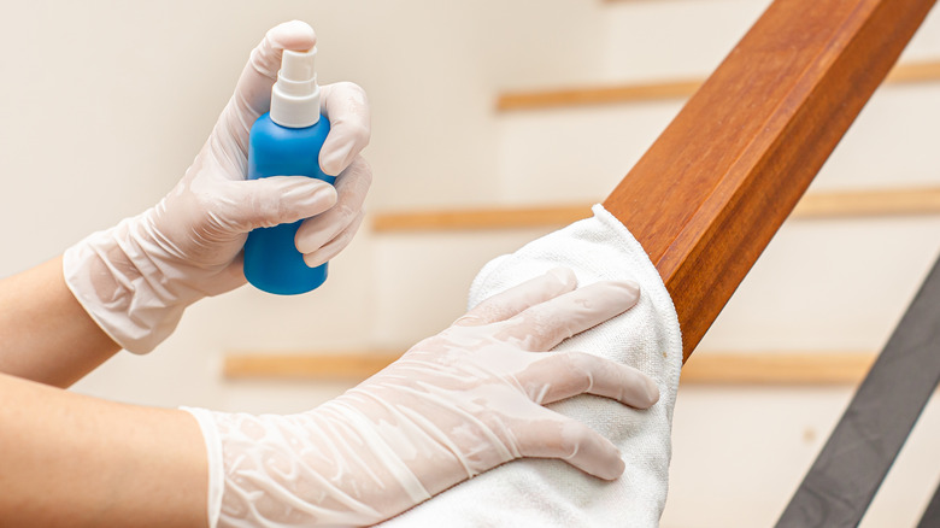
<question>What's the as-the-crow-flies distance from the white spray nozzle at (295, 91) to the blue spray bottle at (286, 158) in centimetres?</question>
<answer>3.9 cm</answer>
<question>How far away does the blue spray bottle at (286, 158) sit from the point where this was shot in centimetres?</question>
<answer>67.4 cm</answer>
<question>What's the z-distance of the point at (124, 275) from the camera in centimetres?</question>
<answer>78.3 cm</answer>
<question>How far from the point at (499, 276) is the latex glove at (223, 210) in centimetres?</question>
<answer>16.1 cm</answer>
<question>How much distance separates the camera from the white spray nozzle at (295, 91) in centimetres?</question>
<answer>65.2 cm</answer>
